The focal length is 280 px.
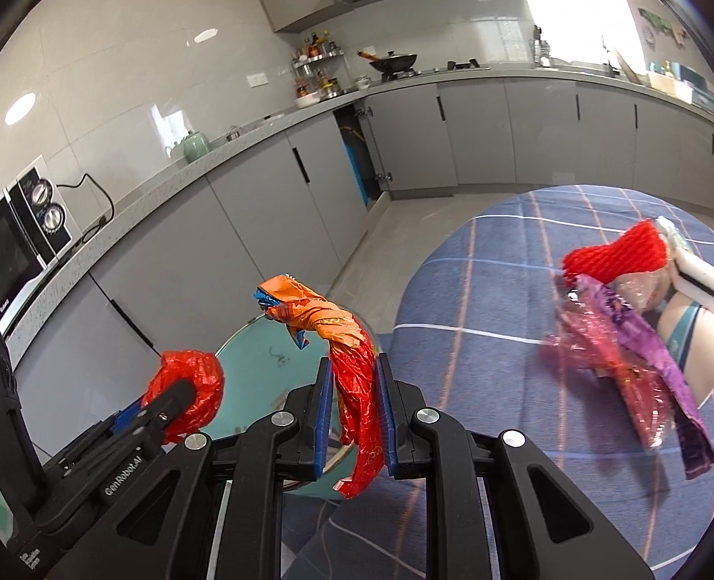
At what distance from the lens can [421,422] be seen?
0.238 feet

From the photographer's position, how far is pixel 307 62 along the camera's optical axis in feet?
5.036

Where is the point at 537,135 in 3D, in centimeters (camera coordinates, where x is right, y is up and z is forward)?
(100.3, 85.7, 117.2)

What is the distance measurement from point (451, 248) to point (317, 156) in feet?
3.063

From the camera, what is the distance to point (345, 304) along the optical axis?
120.3cm

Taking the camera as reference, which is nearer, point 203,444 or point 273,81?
point 203,444

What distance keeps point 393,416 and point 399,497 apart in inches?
4.19

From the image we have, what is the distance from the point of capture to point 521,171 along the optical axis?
1368 millimetres

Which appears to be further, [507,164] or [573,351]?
[507,164]

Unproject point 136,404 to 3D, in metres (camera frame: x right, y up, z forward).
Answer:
(-0.152, -0.079, 0.141)

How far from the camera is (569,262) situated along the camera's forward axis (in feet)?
0.680

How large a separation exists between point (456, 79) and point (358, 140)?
2.418 ft

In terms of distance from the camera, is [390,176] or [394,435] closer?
[394,435]

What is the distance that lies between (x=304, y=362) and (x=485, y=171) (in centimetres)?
159.0

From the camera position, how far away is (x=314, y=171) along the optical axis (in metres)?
1.045

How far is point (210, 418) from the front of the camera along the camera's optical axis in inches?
6.31

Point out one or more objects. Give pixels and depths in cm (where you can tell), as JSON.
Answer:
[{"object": "table", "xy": [492, 304], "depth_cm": 22.9}, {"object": "twisted snack wrapper", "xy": [354, 383], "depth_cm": 11.5}, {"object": "microwave", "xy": [21, 240]}]

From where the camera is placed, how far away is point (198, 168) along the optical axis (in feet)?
1.897
